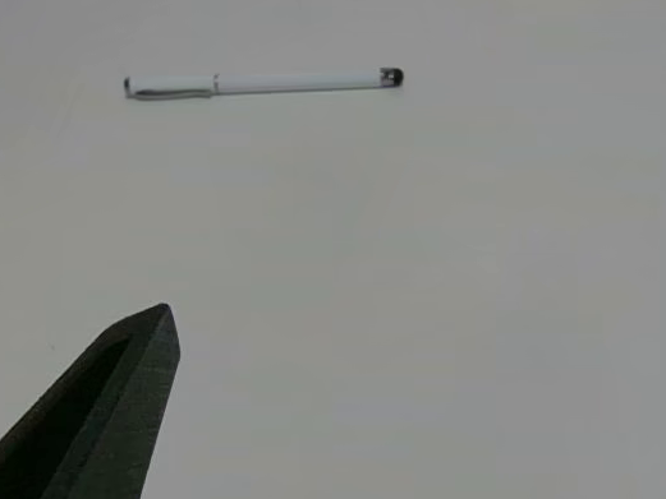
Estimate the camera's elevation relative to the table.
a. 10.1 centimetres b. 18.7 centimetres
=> b
